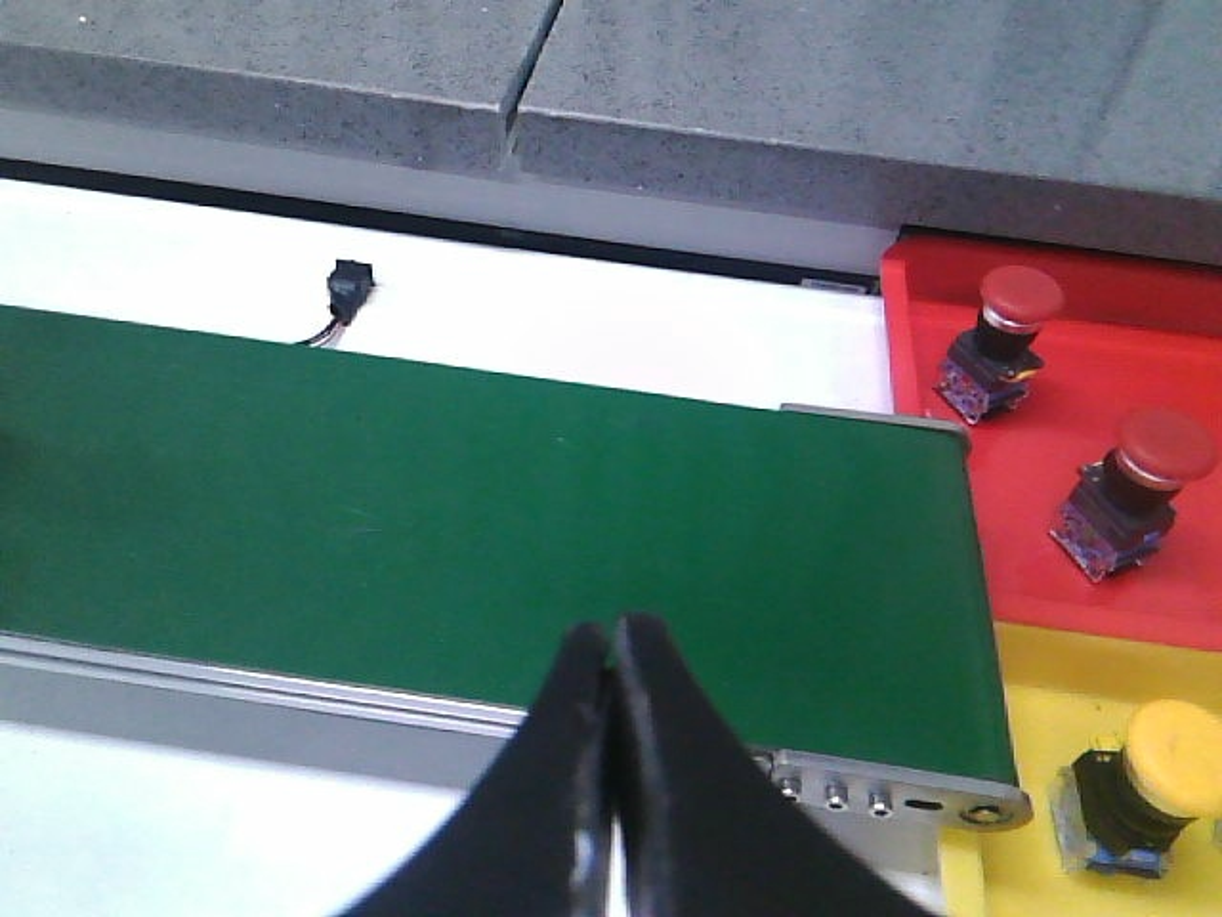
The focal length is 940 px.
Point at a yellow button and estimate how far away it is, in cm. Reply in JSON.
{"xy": [1173, 749], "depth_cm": 29.5}
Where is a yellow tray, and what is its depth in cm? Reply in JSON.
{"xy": [1075, 686], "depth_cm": 38.7}
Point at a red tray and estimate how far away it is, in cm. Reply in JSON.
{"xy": [1135, 342], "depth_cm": 53.5}
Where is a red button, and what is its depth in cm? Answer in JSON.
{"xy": [1165, 440], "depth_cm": 38.1}
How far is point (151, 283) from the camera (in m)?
0.533
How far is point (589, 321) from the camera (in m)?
0.531
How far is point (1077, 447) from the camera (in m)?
0.478
